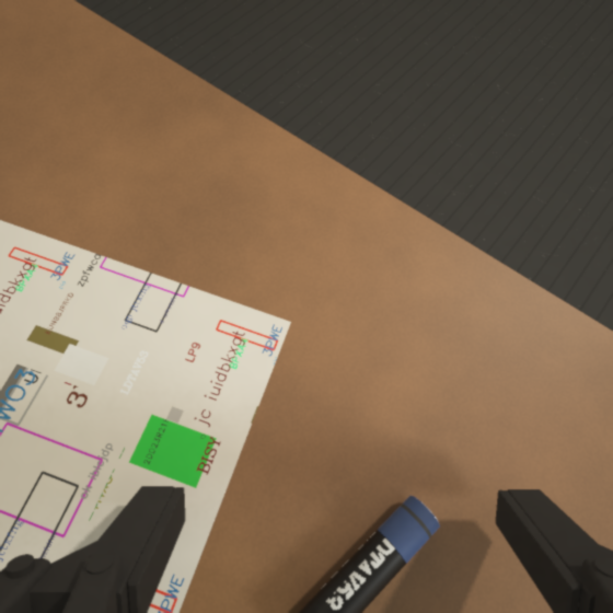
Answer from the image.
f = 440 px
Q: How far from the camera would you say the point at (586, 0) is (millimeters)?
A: The camera is 1493 mm from the point at (586, 0).
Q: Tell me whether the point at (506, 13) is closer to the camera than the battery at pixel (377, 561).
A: nope
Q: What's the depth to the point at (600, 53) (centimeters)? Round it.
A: Somewhere near 140 cm.
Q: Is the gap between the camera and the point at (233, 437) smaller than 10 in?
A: yep
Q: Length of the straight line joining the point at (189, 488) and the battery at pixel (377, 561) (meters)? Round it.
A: The distance is about 0.05 m.
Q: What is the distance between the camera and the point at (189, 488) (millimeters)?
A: Estimated at 123 mm.
